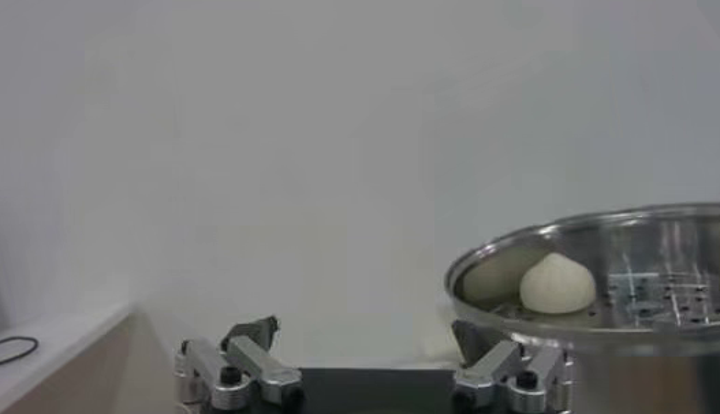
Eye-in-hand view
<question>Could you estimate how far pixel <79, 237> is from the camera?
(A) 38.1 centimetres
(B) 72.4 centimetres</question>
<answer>(B) 72.4 centimetres</answer>
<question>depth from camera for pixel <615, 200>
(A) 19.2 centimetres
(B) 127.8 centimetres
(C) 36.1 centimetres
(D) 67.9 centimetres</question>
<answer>(D) 67.9 centimetres</answer>
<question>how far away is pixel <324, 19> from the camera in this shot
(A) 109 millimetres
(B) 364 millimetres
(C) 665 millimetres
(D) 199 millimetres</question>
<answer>(C) 665 millimetres</answer>
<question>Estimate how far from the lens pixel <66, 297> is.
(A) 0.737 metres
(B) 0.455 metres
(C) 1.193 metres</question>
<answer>(A) 0.737 metres</answer>
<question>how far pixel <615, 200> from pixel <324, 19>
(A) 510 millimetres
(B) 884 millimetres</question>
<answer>(A) 510 millimetres</answer>
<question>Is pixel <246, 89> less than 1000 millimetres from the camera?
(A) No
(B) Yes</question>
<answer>(B) Yes</answer>
